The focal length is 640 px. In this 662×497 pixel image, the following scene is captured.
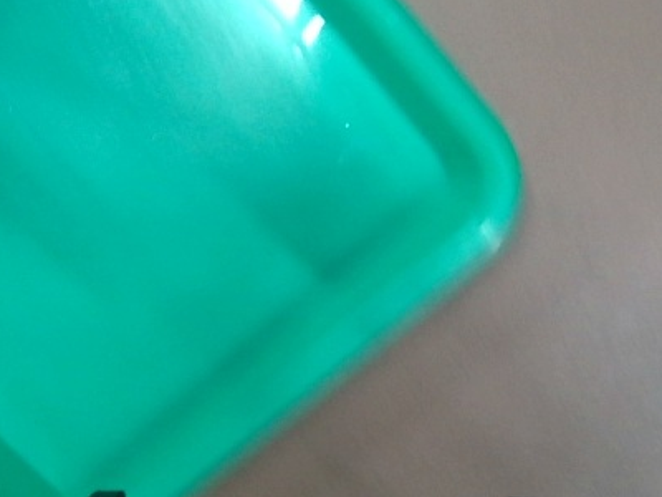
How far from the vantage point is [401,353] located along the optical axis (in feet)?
0.804

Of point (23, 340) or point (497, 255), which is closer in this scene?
point (497, 255)

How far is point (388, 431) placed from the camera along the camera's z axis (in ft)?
0.829

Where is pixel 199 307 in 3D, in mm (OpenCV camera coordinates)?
(-50, 23, 249)

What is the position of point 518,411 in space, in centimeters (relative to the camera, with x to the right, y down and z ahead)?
(7.4, 6.4, 24.6)

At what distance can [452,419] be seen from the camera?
0.249 meters

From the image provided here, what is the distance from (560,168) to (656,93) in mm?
40

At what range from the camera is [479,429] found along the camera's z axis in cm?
24.9

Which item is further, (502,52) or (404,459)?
(404,459)

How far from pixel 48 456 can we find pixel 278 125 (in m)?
0.169

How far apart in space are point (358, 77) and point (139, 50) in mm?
77

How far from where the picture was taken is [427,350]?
0.244 meters

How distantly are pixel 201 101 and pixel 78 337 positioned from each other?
0.345 feet

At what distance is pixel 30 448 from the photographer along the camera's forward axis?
0.882 feet

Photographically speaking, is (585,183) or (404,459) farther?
(404,459)

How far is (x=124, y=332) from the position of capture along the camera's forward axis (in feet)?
0.834

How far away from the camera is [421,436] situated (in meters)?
0.252

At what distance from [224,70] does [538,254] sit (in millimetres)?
130

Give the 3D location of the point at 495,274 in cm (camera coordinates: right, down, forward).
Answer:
(6.1, 1.0, 23.5)

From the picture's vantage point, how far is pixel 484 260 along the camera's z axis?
9.24 inches

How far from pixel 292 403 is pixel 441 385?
6.1cm
